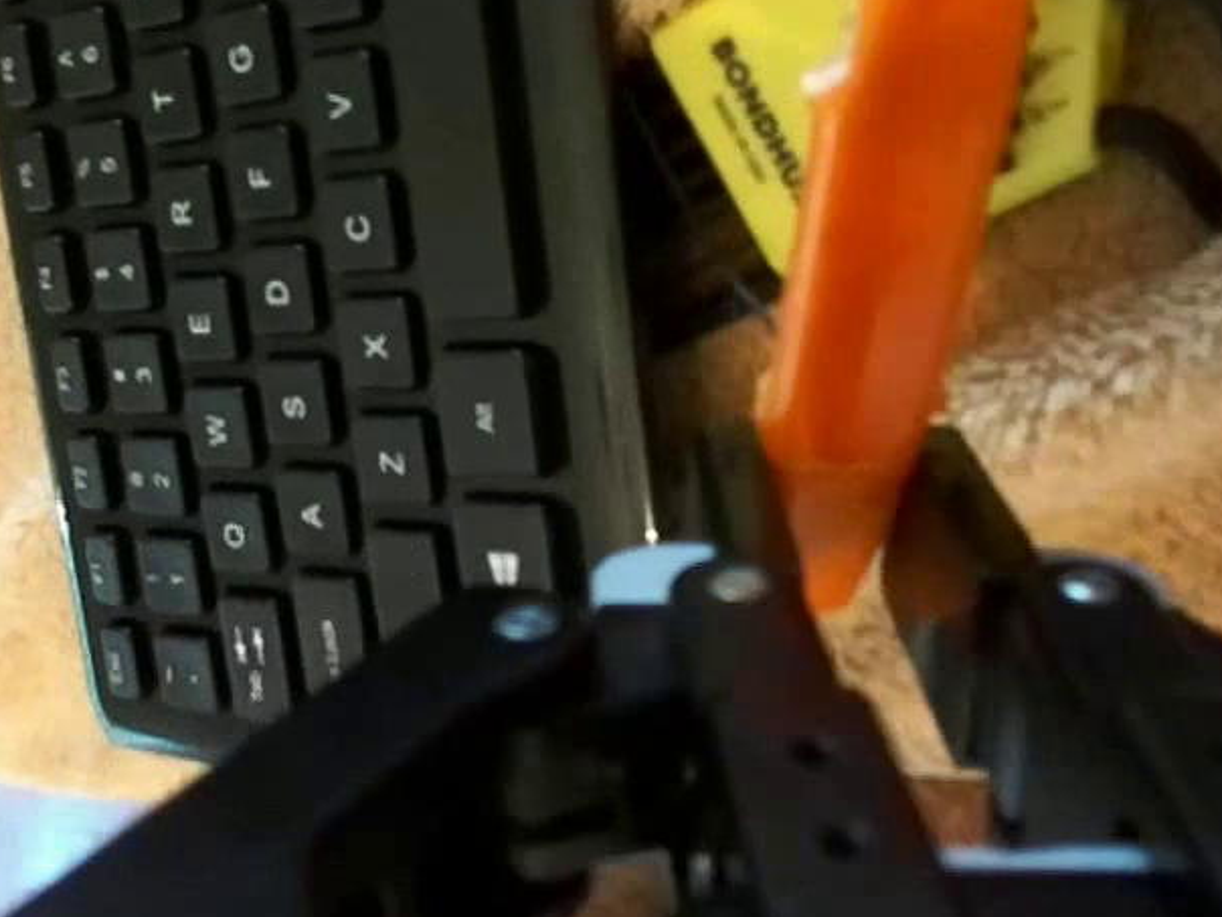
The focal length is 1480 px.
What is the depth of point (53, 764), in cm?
40.8
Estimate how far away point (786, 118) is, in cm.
20.2
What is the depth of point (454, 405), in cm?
22.3
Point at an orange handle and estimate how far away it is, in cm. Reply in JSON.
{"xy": [927, 77], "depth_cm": 12.7}
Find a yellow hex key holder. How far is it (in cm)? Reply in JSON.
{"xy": [743, 100], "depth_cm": 20.5}
